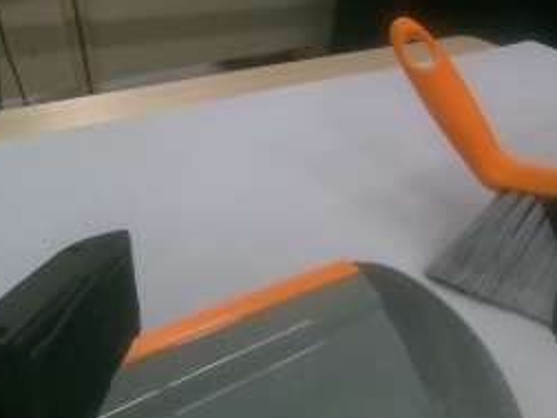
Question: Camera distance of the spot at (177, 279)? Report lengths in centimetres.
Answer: 24.6 cm.

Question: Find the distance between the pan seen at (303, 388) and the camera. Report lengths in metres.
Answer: 0.196 m.

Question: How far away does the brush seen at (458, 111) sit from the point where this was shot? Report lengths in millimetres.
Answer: 250 mm.

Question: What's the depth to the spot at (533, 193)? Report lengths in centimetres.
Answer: 25.3 cm.

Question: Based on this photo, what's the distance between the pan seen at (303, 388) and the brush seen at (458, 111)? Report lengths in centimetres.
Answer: 16.1 cm.

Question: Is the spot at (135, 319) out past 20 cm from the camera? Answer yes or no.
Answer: No.

